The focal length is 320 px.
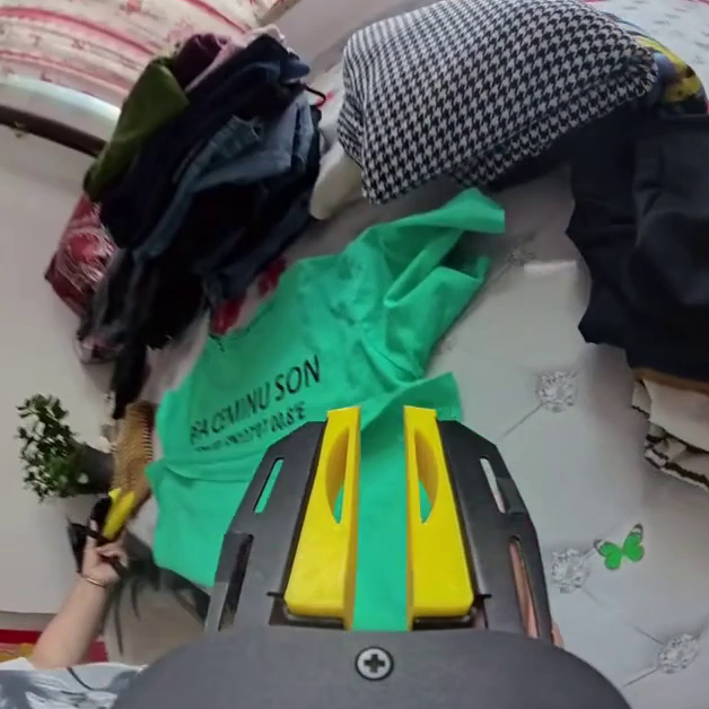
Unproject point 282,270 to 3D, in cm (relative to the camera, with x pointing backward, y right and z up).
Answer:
(-53.1, -12.0, 14.4)

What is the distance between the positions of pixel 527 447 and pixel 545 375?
5.7 cm

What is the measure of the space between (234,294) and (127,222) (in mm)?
250

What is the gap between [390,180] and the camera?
0.901 feet

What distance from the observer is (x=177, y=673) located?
0.031m

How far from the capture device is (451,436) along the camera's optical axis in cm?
9.7

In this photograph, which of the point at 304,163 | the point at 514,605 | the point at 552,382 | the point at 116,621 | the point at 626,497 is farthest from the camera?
the point at 116,621

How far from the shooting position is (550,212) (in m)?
0.264

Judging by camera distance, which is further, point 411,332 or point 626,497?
point 411,332

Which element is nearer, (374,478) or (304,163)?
(374,478)

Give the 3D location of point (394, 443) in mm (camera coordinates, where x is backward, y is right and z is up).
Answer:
(-265, 35, -75)

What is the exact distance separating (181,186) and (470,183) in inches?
13.96

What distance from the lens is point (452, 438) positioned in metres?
0.096

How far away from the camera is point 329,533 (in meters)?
0.068

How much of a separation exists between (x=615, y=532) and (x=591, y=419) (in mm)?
81

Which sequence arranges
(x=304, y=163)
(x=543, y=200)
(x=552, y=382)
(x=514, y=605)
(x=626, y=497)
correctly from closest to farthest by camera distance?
(x=514, y=605) → (x=626, y=497) → (x=552, y=382) → (x=543, y=200) → (x=304, y=163)

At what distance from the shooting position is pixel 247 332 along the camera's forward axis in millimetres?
521

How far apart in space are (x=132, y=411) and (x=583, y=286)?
0.976 meters

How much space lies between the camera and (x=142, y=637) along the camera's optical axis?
0.919 metres

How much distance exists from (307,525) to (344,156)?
0.445 meters

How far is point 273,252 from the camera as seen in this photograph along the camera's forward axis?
54.9 centimetres

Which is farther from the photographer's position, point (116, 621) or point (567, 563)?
point (116, 621)

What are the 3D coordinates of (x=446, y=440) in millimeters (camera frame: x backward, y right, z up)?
(-95, 29, -26)
